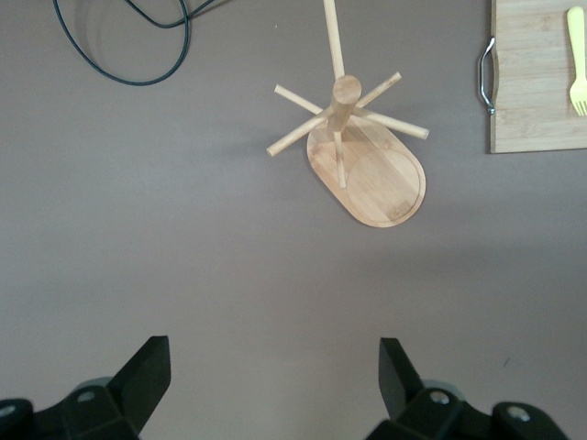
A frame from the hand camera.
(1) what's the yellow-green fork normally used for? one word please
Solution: eating
(2) From where this photo was taken, how far away is the spot at pixel (234, 203)? A rough figure will do.
Solution: 608 millimeters
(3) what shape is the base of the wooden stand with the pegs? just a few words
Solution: a long rounded oval
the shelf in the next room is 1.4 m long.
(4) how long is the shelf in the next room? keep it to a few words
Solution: 1.4 m
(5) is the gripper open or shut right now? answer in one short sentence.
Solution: the gripper is open.
(6) From where this photo was taken, how far away is the spot at pixel (506, 115)? A rough figure will do.
Solution: 550 millimeters
